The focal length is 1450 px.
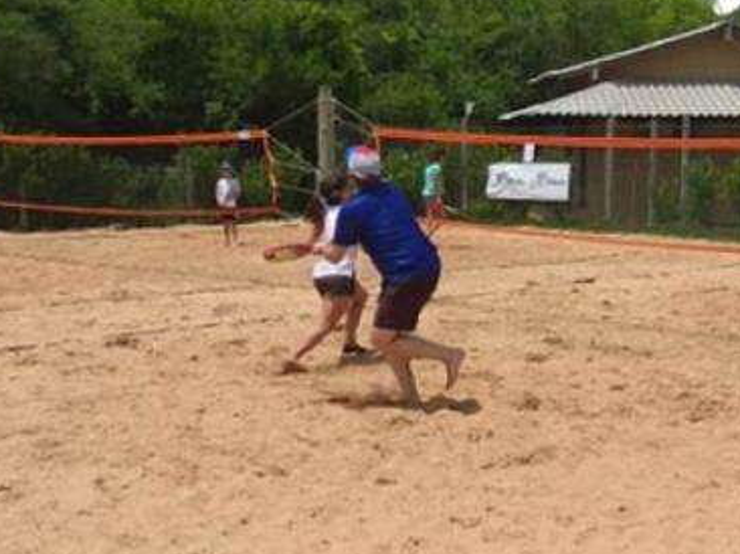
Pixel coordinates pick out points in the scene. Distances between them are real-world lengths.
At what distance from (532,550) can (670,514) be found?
72 cm

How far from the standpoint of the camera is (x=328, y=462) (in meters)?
6.41

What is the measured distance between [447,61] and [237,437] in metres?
30.7

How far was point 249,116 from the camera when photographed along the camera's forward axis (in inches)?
1149

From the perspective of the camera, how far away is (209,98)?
29.1 m

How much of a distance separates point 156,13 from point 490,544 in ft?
81.0

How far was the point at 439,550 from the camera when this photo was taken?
5239mm

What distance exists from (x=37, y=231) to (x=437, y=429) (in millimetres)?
17487

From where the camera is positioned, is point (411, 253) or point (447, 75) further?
point (447, 75)

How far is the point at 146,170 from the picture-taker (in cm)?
2561

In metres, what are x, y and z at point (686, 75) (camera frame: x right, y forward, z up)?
(6.81, 31.33, 4.34)

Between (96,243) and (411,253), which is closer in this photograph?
(411,253)

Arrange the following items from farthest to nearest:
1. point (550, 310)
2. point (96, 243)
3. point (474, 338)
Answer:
point (96, 243)
point (550, 310)
point (474, 338)

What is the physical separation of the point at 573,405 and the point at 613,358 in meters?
1.57

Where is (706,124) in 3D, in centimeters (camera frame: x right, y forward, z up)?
(673, 2911, 305)

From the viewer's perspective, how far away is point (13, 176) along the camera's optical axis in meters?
23.8

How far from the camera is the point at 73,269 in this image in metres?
15.2

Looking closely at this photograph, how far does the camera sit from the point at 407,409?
24.5 feet

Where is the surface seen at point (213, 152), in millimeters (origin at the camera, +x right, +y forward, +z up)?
(-2854, 26293, 2265)

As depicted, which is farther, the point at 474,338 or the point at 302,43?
the point at 302,43

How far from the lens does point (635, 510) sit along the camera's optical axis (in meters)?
5.71

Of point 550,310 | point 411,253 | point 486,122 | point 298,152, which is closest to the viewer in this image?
point 411,253

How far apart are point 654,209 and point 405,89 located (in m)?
9.81
